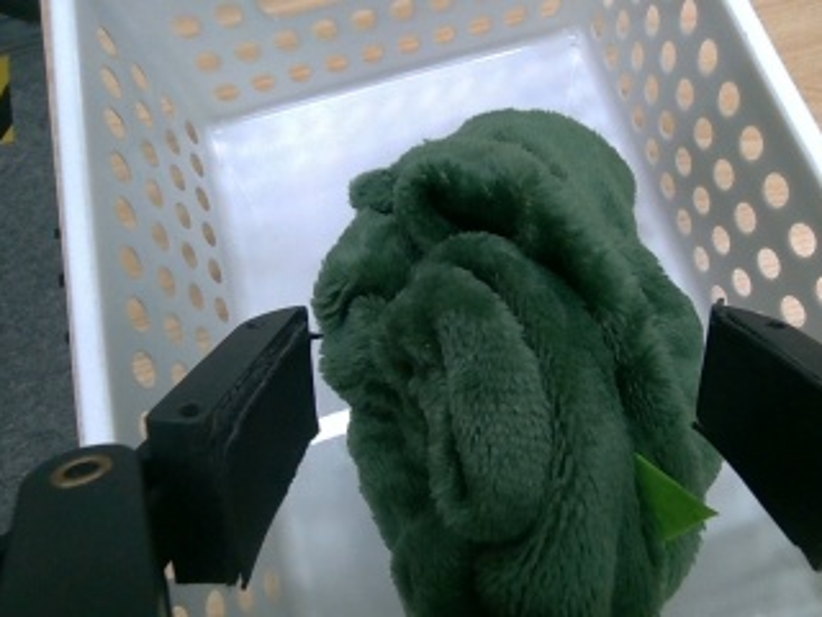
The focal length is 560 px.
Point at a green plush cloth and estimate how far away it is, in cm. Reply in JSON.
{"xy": [512, 348], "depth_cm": 9.4}
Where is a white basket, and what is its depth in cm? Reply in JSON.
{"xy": [232, 101], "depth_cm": 20.8}
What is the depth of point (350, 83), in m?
0.22
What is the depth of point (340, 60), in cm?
20.5
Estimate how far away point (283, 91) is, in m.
0.21
